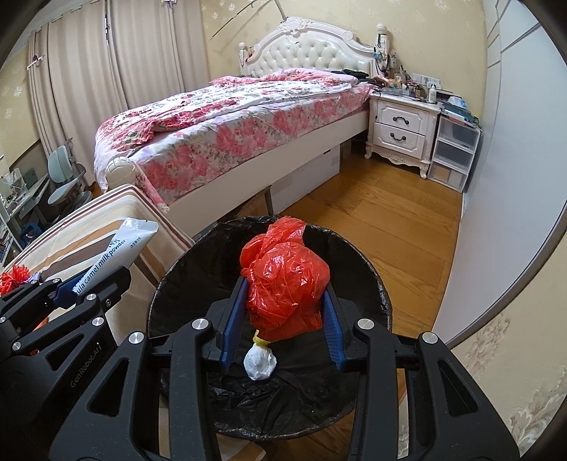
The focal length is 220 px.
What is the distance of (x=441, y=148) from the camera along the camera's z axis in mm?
1193

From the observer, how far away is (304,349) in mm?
254

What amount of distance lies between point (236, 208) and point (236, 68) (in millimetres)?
2630

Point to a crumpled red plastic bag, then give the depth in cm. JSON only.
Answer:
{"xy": [285, 280], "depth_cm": 10.3}

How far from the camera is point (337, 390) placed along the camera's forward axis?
16.2cm

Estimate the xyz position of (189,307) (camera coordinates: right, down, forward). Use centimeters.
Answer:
(-12.8, 10.5, 26.2)

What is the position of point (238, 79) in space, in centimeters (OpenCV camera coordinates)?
(-47.4, -155.9, 185.4)

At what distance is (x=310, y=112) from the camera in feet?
3.138

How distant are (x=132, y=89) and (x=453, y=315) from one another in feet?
11.048

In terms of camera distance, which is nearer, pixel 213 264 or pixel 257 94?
pixel 213 264

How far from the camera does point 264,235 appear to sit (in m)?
0.139

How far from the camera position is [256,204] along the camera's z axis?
102.9 cm

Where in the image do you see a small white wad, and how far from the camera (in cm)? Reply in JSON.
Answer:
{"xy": [260, 362], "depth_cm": 26.0}

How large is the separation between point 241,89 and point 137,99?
1921mm

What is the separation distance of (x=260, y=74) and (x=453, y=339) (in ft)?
9.416

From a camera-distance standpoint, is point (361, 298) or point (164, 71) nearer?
point (361, 298)

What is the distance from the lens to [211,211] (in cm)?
80.4

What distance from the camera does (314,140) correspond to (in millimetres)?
1093

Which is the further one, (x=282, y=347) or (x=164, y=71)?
(x=164, y=71)
